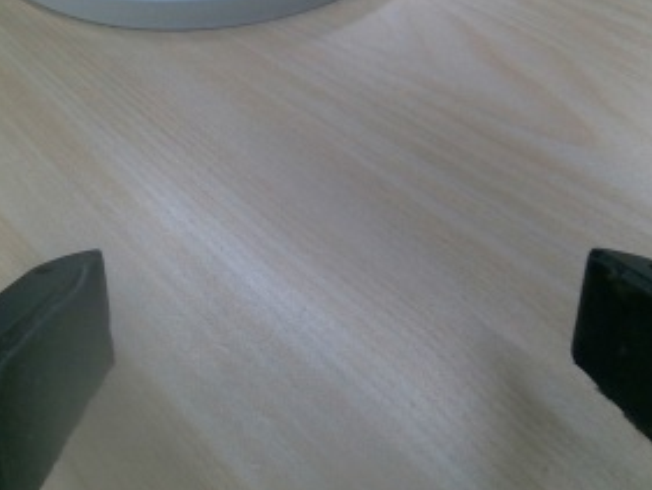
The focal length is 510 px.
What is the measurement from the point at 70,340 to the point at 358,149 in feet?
0.314

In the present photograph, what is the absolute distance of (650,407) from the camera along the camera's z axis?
75 mm

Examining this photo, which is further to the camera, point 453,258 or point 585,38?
point 585,38

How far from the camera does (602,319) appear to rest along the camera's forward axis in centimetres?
8.0

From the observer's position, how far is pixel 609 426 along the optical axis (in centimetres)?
11.2

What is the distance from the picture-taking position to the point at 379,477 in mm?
106

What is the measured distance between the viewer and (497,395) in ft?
0.376

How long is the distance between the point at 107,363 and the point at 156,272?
29mm

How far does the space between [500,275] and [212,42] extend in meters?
0.119

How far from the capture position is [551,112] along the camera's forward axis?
0.155 metres

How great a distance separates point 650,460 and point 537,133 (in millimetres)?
88

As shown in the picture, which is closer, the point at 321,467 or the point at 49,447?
the point at 49,447

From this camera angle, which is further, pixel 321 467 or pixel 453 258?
pixel 453 258

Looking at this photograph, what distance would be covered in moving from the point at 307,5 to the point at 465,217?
9.5 centimetres

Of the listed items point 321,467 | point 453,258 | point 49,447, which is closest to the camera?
point 49,447

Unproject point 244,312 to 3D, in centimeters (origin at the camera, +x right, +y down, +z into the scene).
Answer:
(-2.0, 1.6, 12.3)

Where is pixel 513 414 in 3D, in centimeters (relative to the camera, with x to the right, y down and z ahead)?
(4.1, 3.7, 11.3)

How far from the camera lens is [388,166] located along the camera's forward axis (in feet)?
0.473

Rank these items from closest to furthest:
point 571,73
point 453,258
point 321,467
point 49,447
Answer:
point 49,447 < point 321,467 < point 453,258 < point 571,73

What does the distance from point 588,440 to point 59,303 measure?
108 mm

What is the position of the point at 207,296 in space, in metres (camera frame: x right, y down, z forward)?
(-0.030, 0.013, 0.125)

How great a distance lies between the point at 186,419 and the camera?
111 millimetres

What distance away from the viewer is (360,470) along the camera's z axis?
0.350ft
